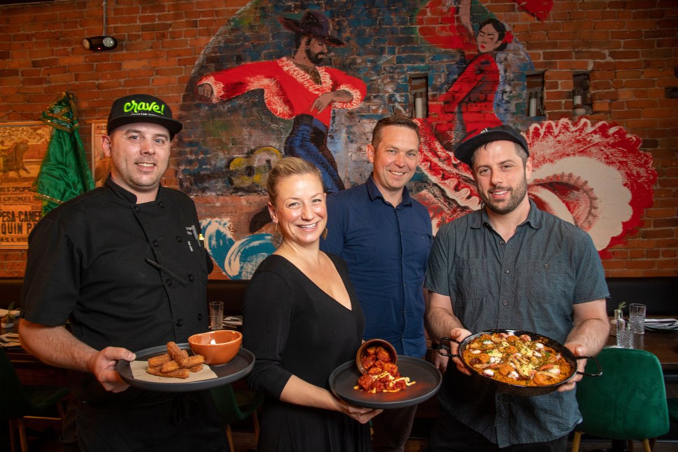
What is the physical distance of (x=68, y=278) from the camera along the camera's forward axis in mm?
1679

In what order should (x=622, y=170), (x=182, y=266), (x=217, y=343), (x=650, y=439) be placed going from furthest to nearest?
(x=622, y=170), (x=650, y=439), (x=182, y=266), (x=217, y=343)

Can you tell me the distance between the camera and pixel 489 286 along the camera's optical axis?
1874 millimetres

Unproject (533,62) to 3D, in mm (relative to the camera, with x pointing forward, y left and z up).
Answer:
(4207, -1721, 1450)

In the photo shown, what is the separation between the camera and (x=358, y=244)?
2523 mm

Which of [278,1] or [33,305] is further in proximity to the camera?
[278,1]

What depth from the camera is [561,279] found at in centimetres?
180

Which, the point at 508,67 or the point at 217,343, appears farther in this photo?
the point at 508,67

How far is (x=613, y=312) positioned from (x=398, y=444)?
2.43 m

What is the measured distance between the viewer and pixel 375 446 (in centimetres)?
268

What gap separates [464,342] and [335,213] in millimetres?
1109

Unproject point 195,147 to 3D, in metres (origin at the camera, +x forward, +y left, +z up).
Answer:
(4.57, 1.38, 0.76)

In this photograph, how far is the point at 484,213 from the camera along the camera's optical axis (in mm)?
1997

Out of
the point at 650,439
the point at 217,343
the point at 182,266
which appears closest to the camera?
the point at 217,343

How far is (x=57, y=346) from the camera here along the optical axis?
63.7 inches

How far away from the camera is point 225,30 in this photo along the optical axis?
14.7 ft

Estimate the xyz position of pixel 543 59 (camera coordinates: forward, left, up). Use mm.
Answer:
(4199, -1808, 1473)

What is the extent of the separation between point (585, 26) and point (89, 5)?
4668 millimetres

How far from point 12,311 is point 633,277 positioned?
16.9 feet

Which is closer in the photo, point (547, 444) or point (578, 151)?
point (547, 444)

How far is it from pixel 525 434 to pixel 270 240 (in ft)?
10.3

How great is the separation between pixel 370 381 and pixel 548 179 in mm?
3357

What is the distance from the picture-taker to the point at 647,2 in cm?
410
